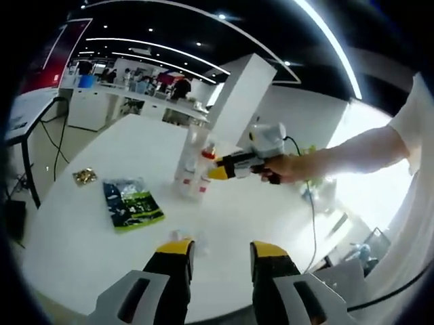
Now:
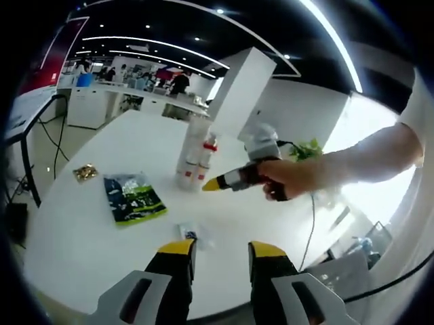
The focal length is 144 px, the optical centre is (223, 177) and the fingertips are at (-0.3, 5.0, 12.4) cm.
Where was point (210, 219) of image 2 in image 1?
[208, 226]
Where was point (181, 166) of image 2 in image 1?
[179, 173]
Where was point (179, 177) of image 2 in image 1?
[177, 184]
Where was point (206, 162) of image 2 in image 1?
[204, 170]
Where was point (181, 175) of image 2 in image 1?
[179, 182]
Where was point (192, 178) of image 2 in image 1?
[190, 186]
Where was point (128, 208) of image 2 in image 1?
[126, 213]
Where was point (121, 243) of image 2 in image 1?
[119, 248]
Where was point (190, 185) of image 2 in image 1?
[189, 192]
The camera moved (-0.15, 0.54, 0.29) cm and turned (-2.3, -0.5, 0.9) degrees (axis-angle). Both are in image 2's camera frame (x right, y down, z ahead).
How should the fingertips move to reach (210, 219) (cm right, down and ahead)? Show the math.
Same point in image 1: (208, 226)
Lens distortion: small
Corrected for the turn = (208, 226) rotated by (2.3, 0.5, -0.9) degrees = (210, 220)
Shift in y = 220 - 219 = 1 px, too small to triangulate
Estimated depth ≈ 32.8 cm
Right of the camera ≈ -3.1 cm
Down from the camera ≈ 9.9 cm
Offset = (right, down, depth) - fingertips = (-3.1, 9.9, 32.8) - (-0.3, 5.0, 12.4) = (-2.8, 4.9, 20.4) cm
Between the fingers? no
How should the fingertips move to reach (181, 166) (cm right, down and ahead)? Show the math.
Same point in image 1: (179, 173)
Lens distortion: small
Corrected for the turn = (179, 173) rotated by (2.3, 0.5, -0.9) degrees = (180, 168)
Shift in y = 168 - 166 = 2 px, too small to triangulate
Estimated depth ≈ 35.5 cm
Right of the camera ≈ -10.8 cm
Down from the camera ≈ -2.6 cm
Offset = (right, down, depth) - fingertips = (-10.8, -2.6, 35.5) - (-0.3, 5.0, 12.4) = (-10.5, -7.6, 23.1) cm
Between the fingers? no
